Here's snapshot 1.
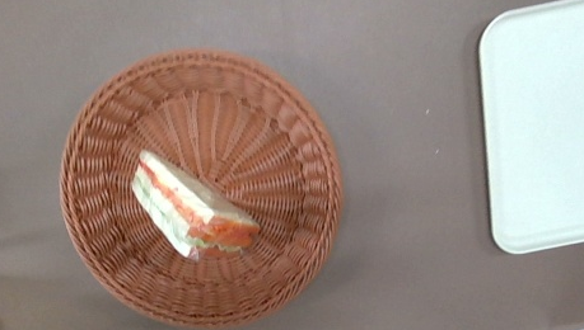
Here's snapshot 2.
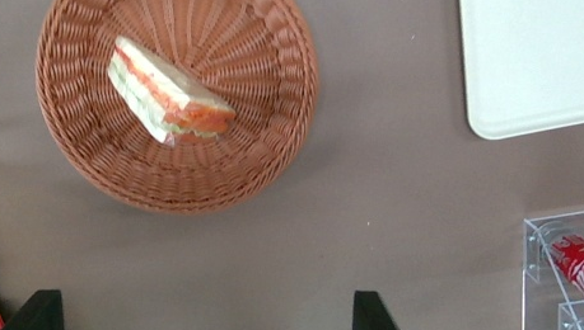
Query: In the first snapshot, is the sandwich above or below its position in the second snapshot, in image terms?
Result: below
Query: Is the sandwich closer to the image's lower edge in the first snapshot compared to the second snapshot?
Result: yes
